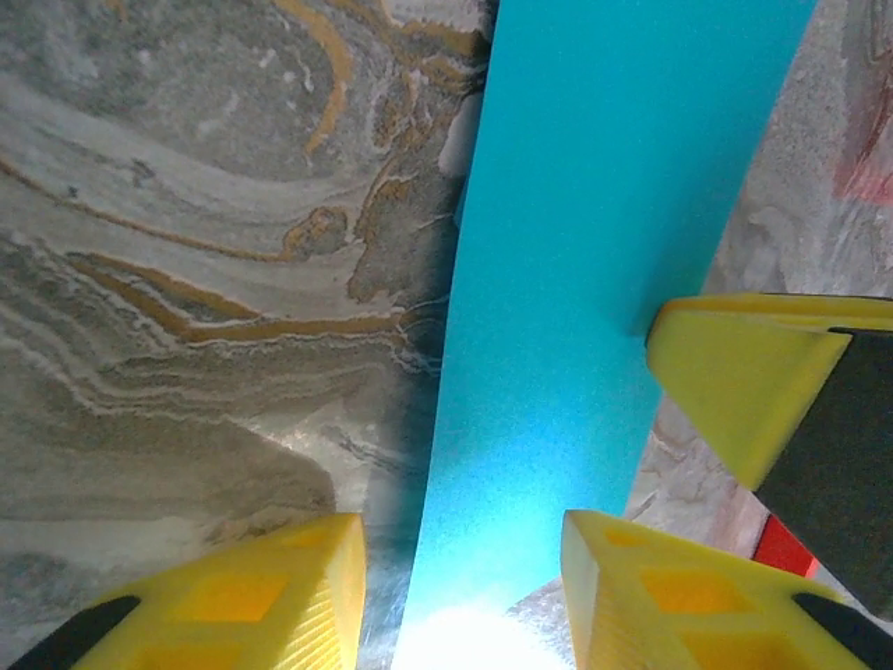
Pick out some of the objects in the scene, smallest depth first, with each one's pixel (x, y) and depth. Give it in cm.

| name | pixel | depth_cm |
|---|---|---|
| yellow and black block | [794, 394] | 9.9 |
| blue rectangular board | [617, 140] | 10.3 |

